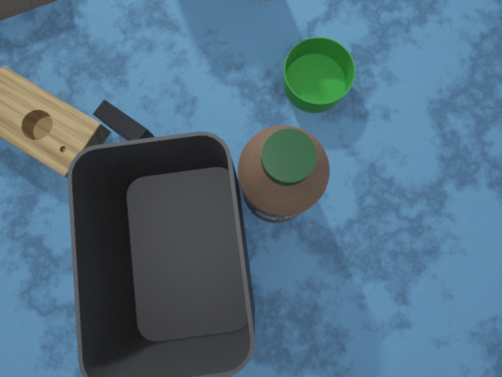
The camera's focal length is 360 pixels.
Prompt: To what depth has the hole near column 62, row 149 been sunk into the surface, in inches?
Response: 0.2 inches

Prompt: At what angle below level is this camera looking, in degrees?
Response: 82 deg

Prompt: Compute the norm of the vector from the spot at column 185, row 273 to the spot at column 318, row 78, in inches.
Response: 8.4 inches

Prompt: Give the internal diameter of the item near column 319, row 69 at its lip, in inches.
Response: 2.3 inches

